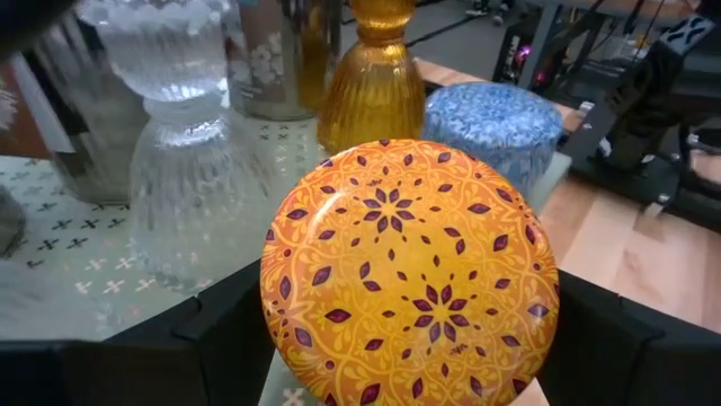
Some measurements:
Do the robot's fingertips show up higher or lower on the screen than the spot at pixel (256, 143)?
Lower.
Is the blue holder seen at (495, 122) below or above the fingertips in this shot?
Above.
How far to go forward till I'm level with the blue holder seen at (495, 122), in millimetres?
Roughly 60 mm.
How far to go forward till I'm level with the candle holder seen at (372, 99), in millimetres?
Roughly 101 mm.
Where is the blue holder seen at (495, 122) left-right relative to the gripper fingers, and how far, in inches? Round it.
Right 2 in.
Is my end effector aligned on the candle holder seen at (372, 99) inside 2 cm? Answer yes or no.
No.
